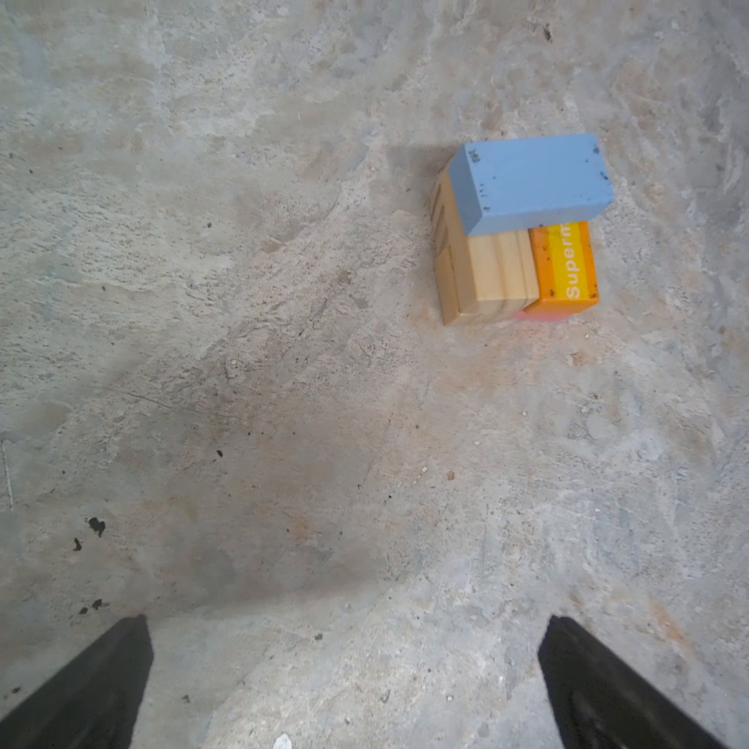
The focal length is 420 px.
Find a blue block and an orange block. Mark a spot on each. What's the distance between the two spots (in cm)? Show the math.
Blue block: at (526, 183), depth ~ 16.3 cm
Orange block: at (563, 258), depth ~ 17.9 cm
Gap across the image ~ 3.2 cm
Depth gap = 17.9 - 16.3 = 1.6 cm
Distance = sqrt(gap across the image**2 + depth gap**2) = sqrt(3.2**2 + 1.6**2) = 3.6 cm
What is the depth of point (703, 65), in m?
0.257
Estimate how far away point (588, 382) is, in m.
0.206
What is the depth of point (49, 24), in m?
0.181
